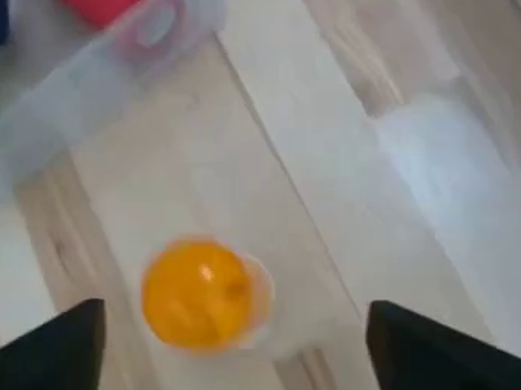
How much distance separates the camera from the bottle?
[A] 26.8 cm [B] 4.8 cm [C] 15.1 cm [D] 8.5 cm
C
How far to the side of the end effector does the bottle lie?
0.9 cm left.
